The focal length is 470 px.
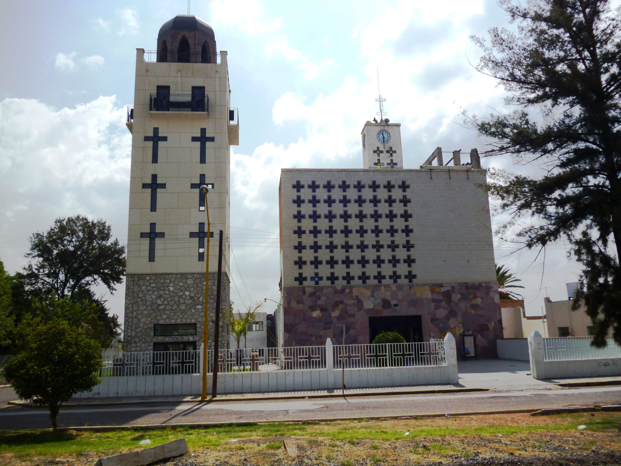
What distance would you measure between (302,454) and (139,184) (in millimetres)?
23165

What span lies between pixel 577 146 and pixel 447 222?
75.3 ft

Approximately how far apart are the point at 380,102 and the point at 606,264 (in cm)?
3311

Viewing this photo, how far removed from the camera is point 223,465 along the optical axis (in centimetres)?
804

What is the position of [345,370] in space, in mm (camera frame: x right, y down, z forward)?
(1581, 6188, 21297)

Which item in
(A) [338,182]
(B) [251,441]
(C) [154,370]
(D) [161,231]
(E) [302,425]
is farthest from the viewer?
(A) [338,182]

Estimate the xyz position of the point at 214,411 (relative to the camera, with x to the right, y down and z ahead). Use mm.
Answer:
(-3279, 6098, 16094)

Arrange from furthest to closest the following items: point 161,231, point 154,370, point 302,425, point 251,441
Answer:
point 161,231, point 154,370, point 302,425, point 251,441

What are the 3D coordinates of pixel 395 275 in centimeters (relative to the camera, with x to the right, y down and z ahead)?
(597, 297, 3312)

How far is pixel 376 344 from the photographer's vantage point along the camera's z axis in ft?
71.3

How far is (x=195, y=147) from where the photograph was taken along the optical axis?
29016 mm

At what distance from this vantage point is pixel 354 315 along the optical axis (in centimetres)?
3209

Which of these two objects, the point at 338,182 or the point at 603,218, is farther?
the point at 338,182

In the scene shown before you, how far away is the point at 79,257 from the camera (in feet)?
142

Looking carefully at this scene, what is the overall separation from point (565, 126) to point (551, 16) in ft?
9.31

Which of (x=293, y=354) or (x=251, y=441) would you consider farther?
(x=293, y=354)

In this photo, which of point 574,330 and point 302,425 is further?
point 574,330

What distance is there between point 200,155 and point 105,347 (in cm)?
2262

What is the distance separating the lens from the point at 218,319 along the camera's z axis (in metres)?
22.5

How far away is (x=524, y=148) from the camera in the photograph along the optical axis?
12.1 metres

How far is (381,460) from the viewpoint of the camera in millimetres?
8070

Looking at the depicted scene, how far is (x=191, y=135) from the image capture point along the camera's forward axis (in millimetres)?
29172

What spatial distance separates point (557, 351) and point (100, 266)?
124ft
